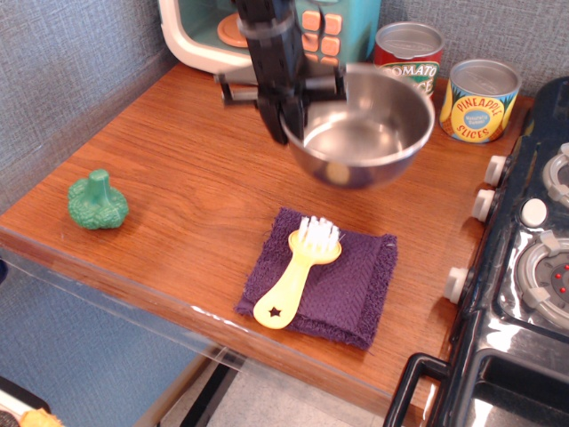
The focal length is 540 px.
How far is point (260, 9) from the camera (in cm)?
36.1
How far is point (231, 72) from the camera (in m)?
0.422
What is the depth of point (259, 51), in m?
0.386
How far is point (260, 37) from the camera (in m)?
0.368
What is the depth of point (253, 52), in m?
0.388
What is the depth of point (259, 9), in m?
0.362
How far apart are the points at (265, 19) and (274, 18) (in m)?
0.006
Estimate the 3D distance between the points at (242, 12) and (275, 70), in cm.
4.9
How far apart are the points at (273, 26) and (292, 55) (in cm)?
3.6
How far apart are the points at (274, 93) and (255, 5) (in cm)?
7.7
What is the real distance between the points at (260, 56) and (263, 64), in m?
0.007
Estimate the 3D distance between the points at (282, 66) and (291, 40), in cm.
1.9
